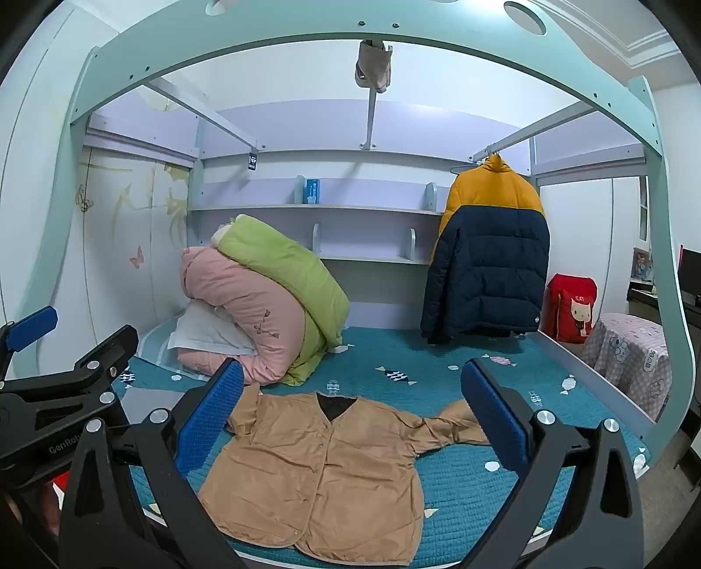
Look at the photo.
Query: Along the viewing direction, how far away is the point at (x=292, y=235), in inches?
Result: 51.9
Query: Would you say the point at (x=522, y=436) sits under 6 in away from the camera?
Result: Yes
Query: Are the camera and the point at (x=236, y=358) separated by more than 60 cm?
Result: Yes
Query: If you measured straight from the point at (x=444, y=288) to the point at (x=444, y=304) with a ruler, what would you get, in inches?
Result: 2.9
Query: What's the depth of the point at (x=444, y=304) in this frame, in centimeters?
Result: 106.4
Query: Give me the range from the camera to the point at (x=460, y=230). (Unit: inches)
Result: 37.5
